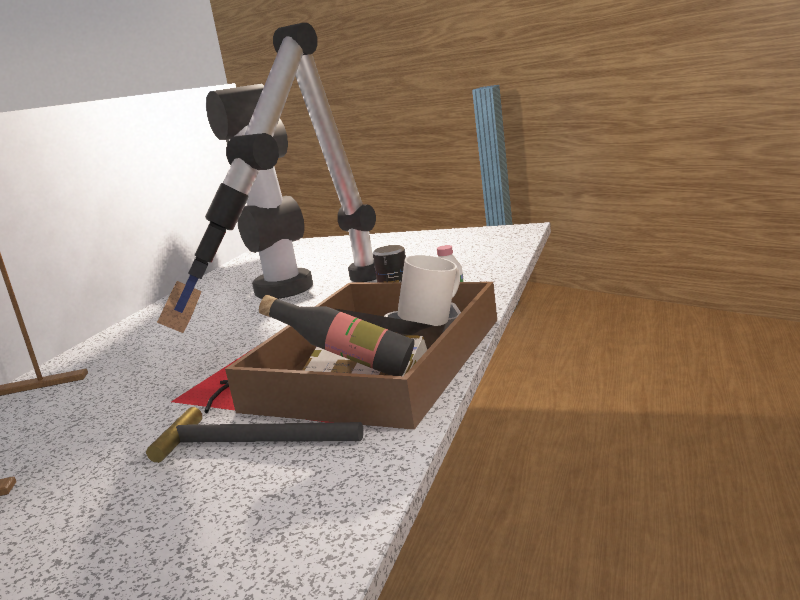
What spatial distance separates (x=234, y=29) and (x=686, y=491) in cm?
482.8

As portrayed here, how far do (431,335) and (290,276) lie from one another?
0.55 m

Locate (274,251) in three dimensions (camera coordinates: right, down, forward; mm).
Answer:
(-290, -112, 1591)

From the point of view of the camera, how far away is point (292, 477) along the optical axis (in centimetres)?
86.2

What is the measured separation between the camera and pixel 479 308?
46.30 inches

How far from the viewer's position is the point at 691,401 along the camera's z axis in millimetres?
2468

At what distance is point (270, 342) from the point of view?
3.688 feet

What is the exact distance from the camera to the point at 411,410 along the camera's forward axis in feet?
3.02

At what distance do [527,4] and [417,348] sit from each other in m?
2.92

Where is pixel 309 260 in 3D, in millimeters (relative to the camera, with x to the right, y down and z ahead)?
(-250, -109, 1903)

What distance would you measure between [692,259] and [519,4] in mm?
1528

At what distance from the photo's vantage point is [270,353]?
1124mm

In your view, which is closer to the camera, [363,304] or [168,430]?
[168,430]

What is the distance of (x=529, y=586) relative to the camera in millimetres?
1730

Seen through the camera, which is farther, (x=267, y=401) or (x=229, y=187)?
(x=229, y=187)

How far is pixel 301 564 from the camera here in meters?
0.70

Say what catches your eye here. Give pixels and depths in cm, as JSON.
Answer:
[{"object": "hammer", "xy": [247, 433], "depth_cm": 95.0}, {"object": "box", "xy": [174, 315], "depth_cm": 118.3}]

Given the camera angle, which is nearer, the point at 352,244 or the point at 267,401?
the point at 267,401
